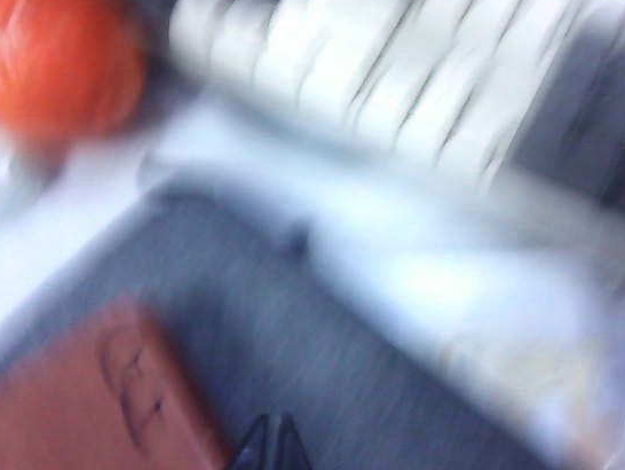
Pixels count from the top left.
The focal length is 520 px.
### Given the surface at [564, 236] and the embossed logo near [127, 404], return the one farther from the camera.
The surface at [564, 236] is the farther one.

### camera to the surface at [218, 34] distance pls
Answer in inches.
It's about 9.2 in away.

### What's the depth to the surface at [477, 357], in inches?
I'd say 7.8 in.

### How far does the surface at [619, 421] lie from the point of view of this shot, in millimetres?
I'd estimate 186 mm.

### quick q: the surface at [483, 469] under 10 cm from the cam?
nope

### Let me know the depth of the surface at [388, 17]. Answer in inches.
That's 8.8 in.

